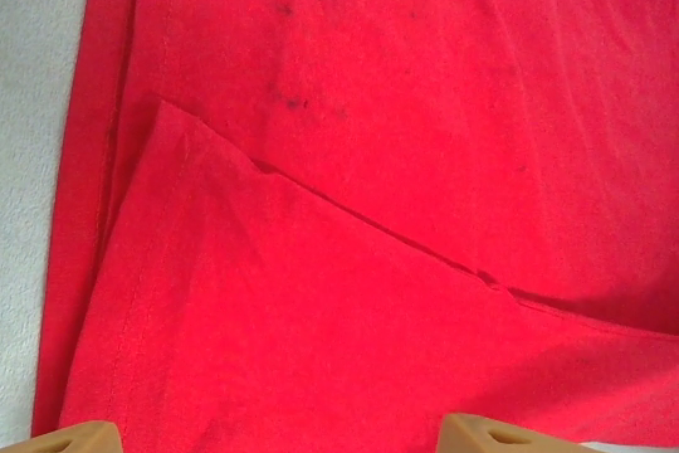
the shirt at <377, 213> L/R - right
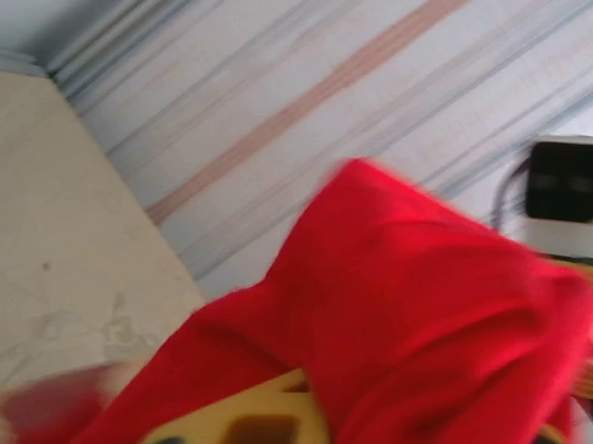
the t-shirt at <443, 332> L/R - right
